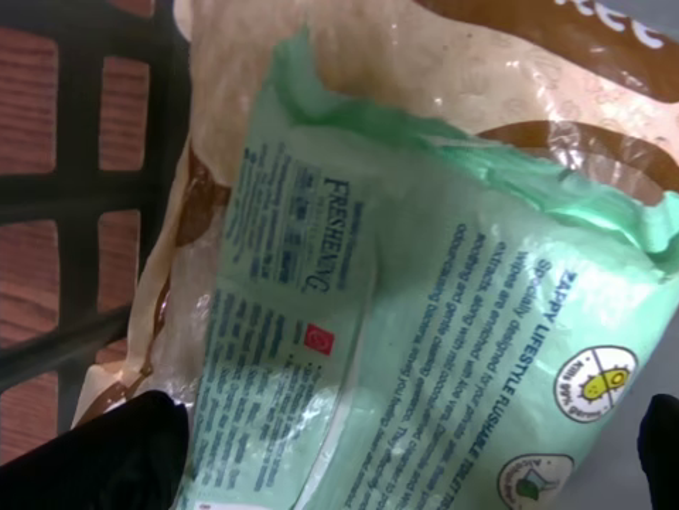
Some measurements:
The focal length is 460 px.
Operator: How far is the green pouch at 451,289 from my fingertips?
A) 0.082 meters B) 0.021 meters C) 0.041 meters
Robot: C) 0.041 meters
